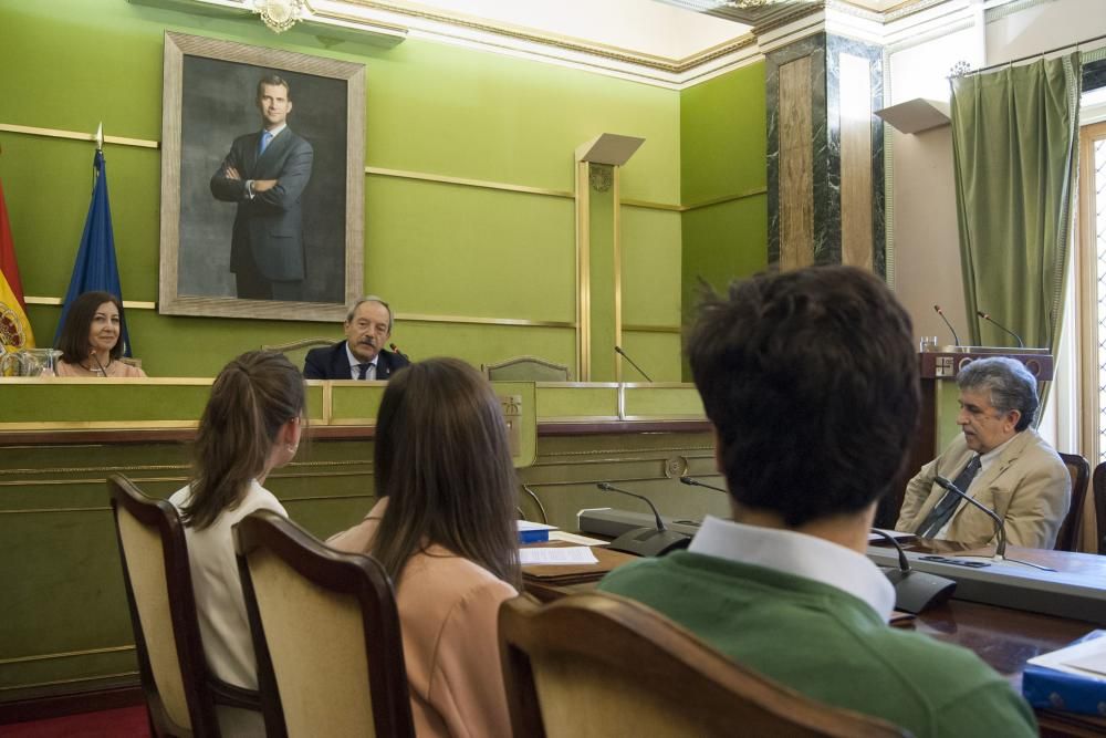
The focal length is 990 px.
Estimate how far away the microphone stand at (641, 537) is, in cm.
222.3
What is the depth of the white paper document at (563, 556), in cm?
206.5
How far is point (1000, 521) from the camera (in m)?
2.14
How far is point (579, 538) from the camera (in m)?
2.40
